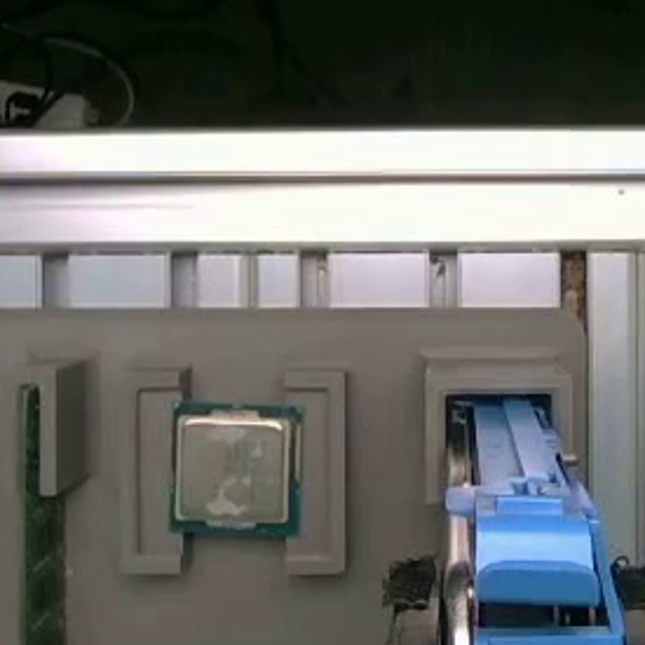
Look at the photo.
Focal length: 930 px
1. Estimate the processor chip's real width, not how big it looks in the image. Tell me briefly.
The processor chip: about 3.6cm.
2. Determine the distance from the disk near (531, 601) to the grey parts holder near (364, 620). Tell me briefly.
It comes to 15.5cm.
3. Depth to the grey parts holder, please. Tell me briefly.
It's roughly 27.3cm from the lens.
